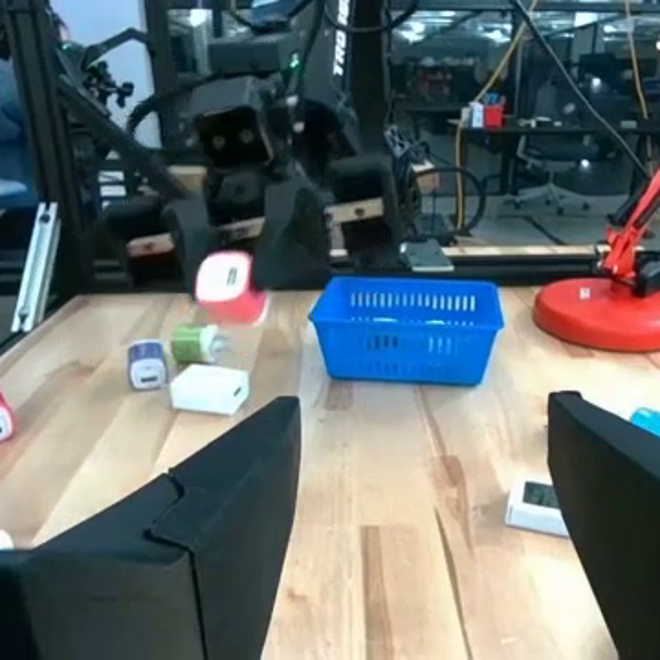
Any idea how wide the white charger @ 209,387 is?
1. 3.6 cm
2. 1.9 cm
1
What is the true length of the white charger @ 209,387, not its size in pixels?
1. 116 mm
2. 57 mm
2
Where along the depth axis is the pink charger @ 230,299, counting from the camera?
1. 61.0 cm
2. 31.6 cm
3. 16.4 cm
2
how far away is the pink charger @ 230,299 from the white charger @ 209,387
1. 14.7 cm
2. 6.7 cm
1
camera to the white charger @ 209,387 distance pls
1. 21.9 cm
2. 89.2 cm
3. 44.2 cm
3
